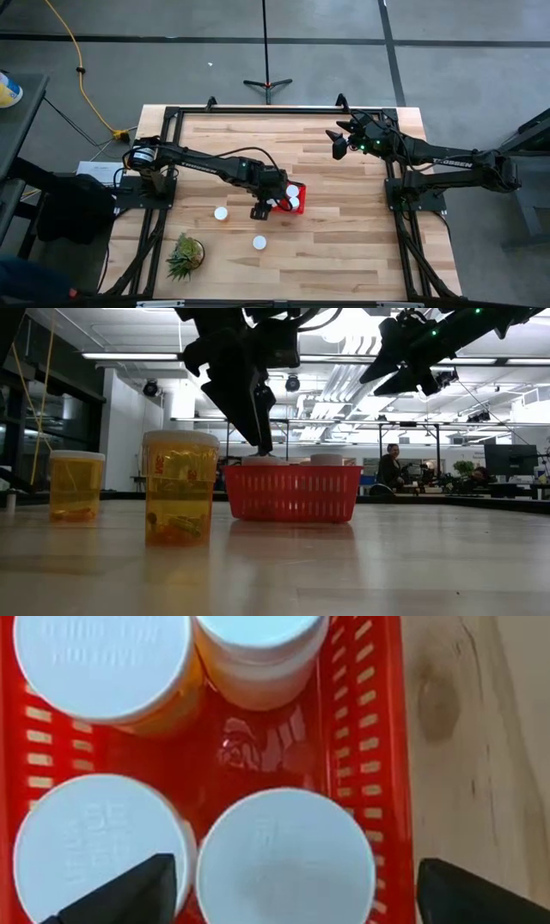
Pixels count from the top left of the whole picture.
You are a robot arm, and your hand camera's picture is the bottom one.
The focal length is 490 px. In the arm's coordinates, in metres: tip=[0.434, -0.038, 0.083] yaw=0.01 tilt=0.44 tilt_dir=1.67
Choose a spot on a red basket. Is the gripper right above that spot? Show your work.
Red basket: at (387, 749)
Where the gripper would land: (303, 880)
Gap right in the image ≈ 0.024 m
Gap up in the image ≈ 0.035 m
Image right, in the arm's axes = (cos(yaw), sin(yaw)) = (cos(0.01), sin(0.01)) = (1.000, 0.010)
Image up, in the arm's axes = (-sin(yaw), cos(yaw)) = (-0.010, 1.000)
Move = gap right × image right + gap up × image up = 0.024 × (1.000, 0.010) + 0.035 × (-0.010, 1.000) = (0.024, 0.035) m
New position = tip + move = (0.434, -0.038) + (0.024, 0.035) = (0.458, -0.003) m
Length of the move = √(0.024² + 0.035²) = 0.042 m
Lined up (within 0.02 m)? 0.042 ≥ 0.02, so no
